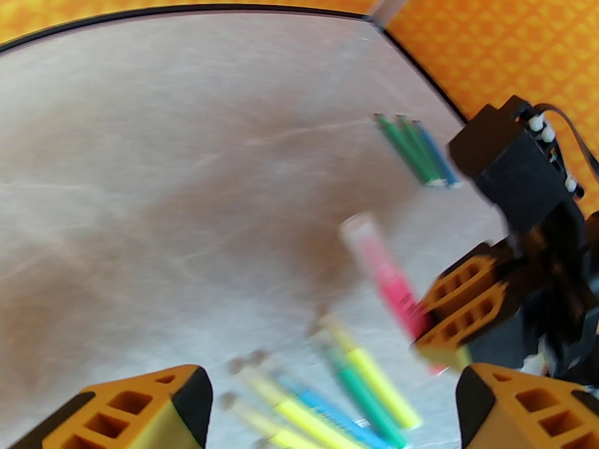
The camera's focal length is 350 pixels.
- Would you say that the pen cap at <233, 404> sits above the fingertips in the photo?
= no
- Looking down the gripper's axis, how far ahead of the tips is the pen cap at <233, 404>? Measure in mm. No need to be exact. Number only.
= 59
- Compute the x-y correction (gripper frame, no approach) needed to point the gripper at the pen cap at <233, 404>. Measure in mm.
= left by 55, down by 124
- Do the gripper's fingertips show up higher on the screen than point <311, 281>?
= no
